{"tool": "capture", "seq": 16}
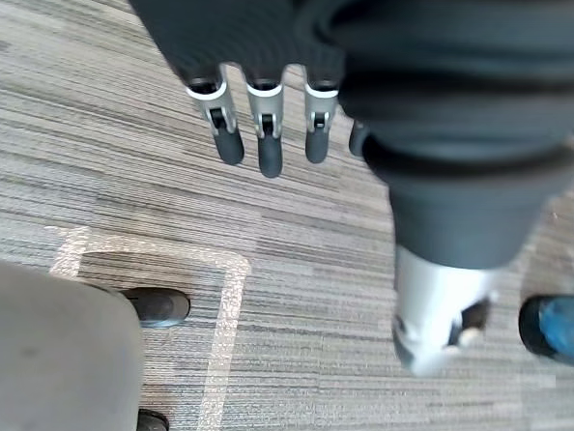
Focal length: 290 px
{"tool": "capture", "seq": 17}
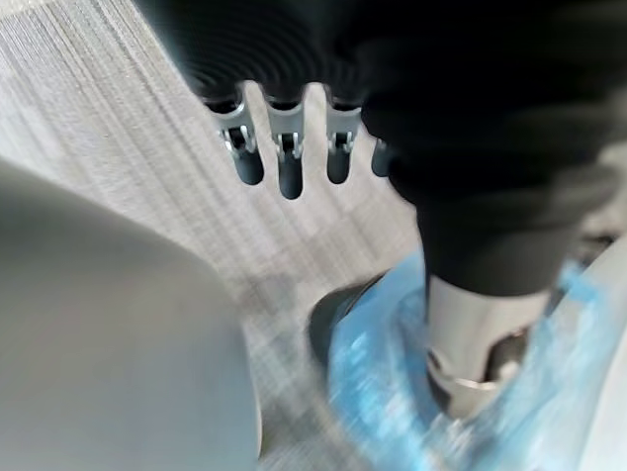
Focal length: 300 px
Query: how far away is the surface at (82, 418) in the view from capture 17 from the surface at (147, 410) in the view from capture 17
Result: My estimate is 2.7 centimetres.
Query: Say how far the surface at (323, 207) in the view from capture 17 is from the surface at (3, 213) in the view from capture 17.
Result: Approximately 52.4 centimetres.
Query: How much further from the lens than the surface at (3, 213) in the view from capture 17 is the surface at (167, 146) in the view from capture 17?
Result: Around 43.7 centimetres, I think.
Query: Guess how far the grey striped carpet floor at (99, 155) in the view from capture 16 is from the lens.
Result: It's about 53.5 centimetres away.
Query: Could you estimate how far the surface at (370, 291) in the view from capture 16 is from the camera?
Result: Approximately 64.9 centimetres.
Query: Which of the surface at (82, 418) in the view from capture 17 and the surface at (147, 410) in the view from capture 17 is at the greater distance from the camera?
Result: The surface at (147, 410) in the view from capture 17 is further away.
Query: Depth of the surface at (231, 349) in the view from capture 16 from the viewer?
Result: 54.7 centimetres, roughly.
